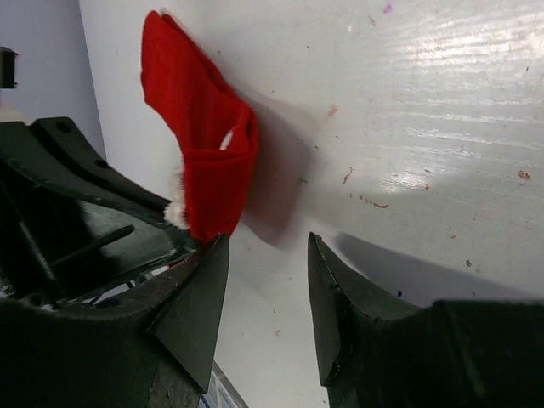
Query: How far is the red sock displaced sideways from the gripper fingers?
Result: left 5.6 centimetres
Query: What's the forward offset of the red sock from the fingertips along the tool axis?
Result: 11.4 centimetres
